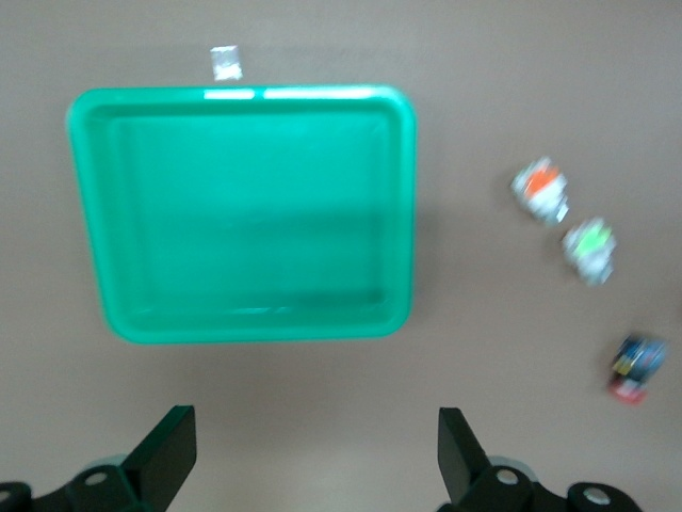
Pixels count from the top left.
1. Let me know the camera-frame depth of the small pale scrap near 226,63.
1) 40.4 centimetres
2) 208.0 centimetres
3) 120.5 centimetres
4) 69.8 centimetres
1) 40.4 centimetres
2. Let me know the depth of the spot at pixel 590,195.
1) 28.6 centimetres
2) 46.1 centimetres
2) 46.1 centimetres
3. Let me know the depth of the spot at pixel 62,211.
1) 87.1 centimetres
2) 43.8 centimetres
2) 43.8 centimetres
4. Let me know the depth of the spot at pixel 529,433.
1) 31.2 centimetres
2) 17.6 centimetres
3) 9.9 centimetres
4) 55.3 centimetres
4) 55.3 centimetres
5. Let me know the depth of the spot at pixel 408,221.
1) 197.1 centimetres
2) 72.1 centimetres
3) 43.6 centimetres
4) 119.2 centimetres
3) 43.6 centimetres
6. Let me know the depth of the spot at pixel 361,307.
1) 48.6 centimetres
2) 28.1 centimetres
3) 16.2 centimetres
1) 48.6 centimetres
